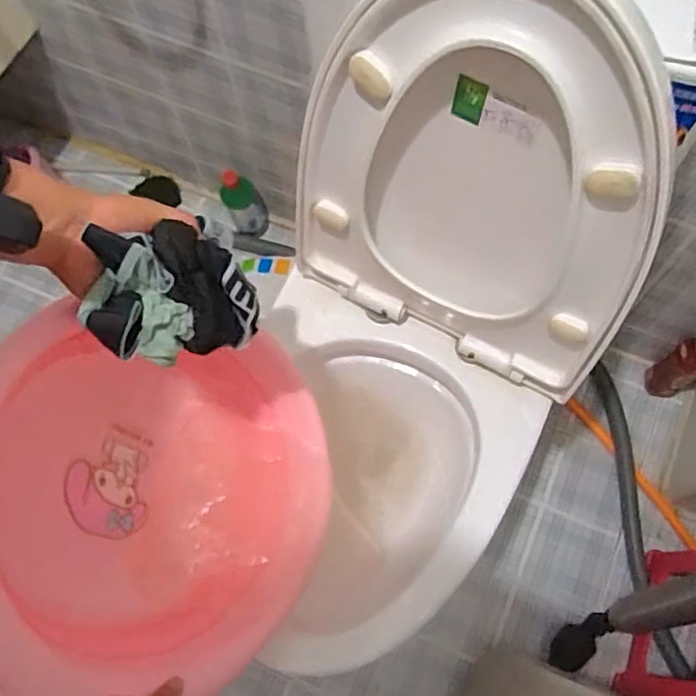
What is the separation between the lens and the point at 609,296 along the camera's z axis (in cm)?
59.6

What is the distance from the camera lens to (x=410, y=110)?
57.5 centimetres

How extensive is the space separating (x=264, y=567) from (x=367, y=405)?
0.33 m

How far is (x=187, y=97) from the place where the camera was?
3.749ft

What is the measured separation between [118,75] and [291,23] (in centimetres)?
45.7

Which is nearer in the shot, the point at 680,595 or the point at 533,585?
the point at 680,595

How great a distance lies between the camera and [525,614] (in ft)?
3.37

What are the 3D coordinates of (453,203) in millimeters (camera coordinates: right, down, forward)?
(108, -146, 631)

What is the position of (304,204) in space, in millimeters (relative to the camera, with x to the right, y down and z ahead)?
(-49, -164, 725)

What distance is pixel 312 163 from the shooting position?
67.5 centimetres

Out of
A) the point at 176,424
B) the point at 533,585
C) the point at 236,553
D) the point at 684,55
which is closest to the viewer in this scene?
the point at 684,55

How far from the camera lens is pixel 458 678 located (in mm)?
970

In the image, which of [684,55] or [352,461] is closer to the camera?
[684,55]

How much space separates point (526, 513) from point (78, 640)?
0.79m

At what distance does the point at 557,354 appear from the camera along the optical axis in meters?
0.70

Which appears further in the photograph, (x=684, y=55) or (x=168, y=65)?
(x=168, y=65)

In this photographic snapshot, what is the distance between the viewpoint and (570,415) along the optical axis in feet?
3.73

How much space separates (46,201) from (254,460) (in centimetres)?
35.2

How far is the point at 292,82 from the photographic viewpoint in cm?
97.6

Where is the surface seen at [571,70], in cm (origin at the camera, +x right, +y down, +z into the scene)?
(16.1, -19.8, 44.6)

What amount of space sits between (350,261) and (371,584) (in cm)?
39.9

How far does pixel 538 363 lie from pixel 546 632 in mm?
567

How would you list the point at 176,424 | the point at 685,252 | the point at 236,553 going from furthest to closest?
the point at 685,252
the point at 176,424
the point at 236,553
